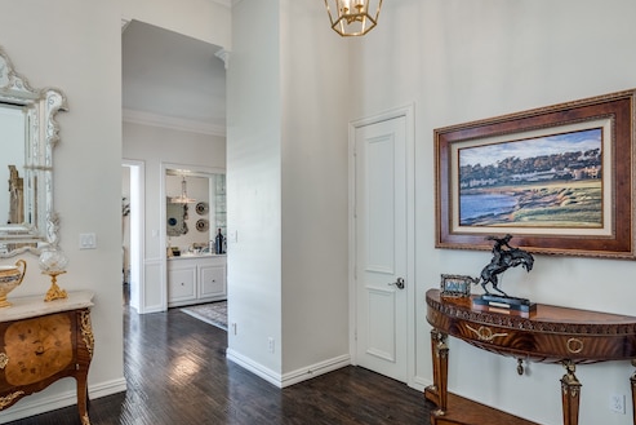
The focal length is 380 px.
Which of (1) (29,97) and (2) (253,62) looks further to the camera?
(2) (253,62)

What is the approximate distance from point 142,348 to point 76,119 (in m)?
2.60

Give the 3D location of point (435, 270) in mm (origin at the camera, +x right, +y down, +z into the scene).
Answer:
(935, 468, 3060)

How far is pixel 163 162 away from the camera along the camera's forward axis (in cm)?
612

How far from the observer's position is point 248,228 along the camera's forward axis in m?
3.64

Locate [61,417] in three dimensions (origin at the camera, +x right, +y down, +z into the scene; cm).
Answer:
(-186, 149, 266)

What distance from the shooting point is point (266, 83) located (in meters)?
3.44

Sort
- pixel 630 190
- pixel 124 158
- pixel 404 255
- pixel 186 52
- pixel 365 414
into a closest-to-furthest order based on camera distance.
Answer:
pixel 630 190
pixel 365 414
pixel 404 255
pixel 186 52
pixel 124 158

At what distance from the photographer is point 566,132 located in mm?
2422

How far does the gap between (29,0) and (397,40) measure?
286 centimetres

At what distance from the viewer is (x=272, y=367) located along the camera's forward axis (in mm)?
3305

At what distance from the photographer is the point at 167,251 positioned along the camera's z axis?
248 inches

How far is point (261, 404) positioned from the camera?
2.87m

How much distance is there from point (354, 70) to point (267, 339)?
8.74 ft

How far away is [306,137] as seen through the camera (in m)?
3.46

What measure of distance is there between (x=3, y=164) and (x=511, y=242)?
3589 millimetres

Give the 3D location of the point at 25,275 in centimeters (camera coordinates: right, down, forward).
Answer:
(-212, 46, 268)

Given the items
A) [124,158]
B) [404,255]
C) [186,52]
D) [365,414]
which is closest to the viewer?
[365,414]

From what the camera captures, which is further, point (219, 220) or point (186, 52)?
point (219, 220)

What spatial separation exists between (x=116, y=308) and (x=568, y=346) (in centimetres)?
317

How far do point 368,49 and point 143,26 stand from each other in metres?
2.05

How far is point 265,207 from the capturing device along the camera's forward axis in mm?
3439

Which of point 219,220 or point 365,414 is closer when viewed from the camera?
point 365,414
